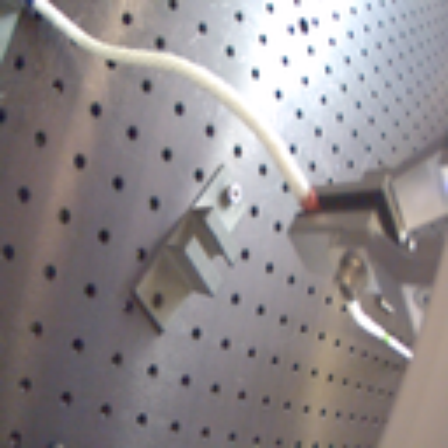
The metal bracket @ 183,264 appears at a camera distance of 8 in.
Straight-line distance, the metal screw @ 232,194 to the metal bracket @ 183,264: 2 in.
